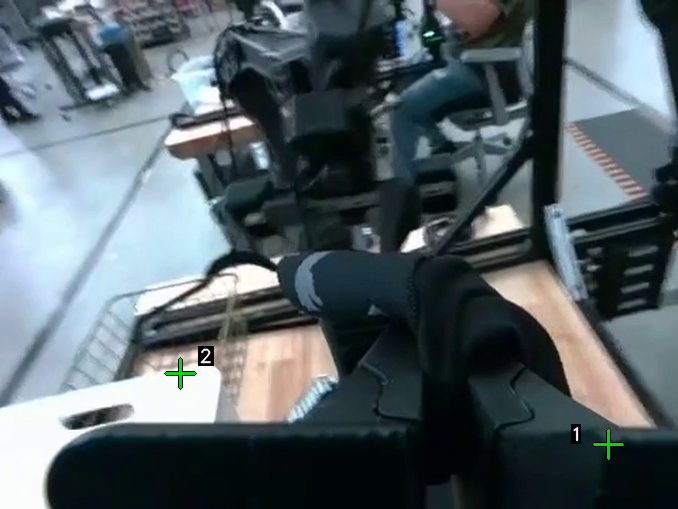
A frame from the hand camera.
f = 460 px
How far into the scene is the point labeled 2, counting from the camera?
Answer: 46 cm
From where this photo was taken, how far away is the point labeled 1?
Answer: 3 cm
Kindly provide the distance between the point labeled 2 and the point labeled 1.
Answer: 47 cm
